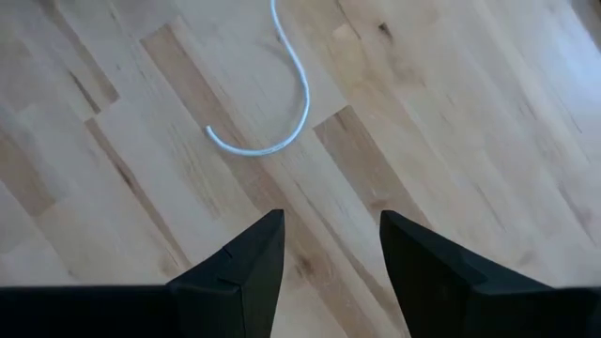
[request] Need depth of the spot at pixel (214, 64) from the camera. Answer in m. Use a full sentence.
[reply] The camera is separated from the spot at pixel (214, 64) by 0.283 meters.
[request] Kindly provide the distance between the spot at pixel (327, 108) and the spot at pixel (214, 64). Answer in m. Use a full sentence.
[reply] Between the spot at pixel (327, 108) and the spot at pixel (214, 64), the distance is 0.114 meters.
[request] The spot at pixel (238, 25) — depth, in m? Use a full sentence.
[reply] The z-distance from the camera to the spot at pixel (238, 25) is 0.283 meters.
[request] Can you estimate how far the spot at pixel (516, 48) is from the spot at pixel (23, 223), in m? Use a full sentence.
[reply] The vector from the spot at pixel (23, 223) to the spot at pixel (516, 48) has a length of 0.504 meters.
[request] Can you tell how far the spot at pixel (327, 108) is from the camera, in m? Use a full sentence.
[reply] The distance between the lens and the spot at pixel (327, 108) is 0.294 meters.
